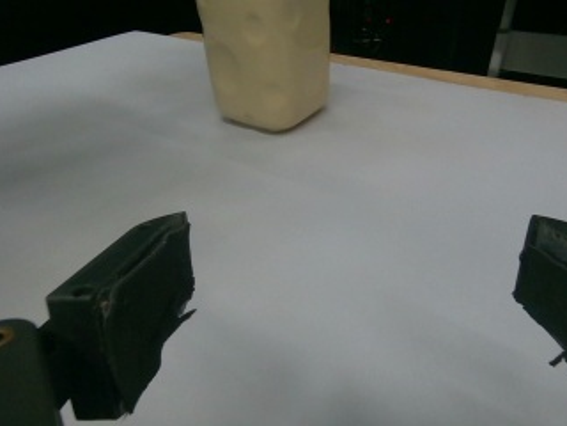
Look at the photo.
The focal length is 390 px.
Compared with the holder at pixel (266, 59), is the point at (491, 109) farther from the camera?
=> yes
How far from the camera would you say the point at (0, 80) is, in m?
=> 0.485 m or so.
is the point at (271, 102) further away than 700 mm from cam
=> no
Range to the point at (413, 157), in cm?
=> Close to 27.7 cm.
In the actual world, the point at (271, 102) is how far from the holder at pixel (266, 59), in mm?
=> Estimated: 33 mm.
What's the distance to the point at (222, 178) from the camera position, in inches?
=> 10.8 in, roughly.
